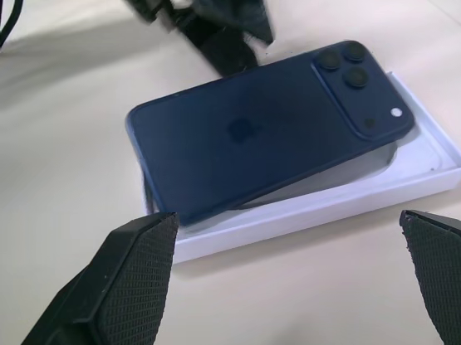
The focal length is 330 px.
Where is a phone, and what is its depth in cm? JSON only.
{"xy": [218, 144], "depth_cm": 18.1}
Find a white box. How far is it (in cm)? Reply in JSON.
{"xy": [419, 166], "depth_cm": 19.3}
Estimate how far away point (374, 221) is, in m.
0.181
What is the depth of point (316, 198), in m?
0.177
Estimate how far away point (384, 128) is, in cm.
19.1
